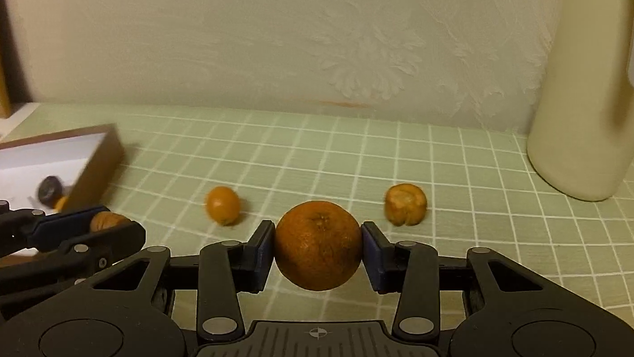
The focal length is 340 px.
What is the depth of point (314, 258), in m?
0.118
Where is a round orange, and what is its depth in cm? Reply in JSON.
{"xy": [222, 203], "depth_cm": 27.5}
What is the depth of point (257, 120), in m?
0.428
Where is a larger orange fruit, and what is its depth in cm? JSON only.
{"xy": [317, 244], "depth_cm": 12.0}
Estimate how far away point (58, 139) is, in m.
0.359
